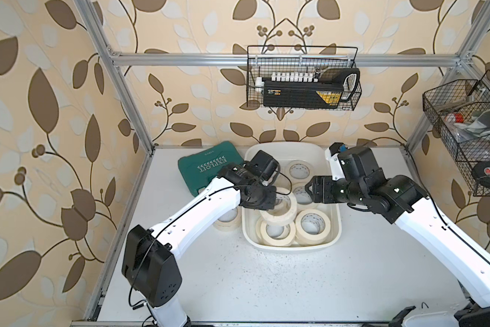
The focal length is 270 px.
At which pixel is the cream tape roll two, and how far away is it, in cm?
(312, 239), 88.0 cm
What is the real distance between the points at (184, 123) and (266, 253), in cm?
64.3
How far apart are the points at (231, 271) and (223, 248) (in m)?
0.083
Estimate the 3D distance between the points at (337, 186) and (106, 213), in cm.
80.1
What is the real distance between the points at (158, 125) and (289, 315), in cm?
90.2
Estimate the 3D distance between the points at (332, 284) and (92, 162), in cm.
85.7
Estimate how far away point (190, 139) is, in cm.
124.6
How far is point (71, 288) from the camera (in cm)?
78.7
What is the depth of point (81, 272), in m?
0.830
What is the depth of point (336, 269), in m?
0.886
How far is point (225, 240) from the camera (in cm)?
95.3
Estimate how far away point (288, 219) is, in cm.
78.2
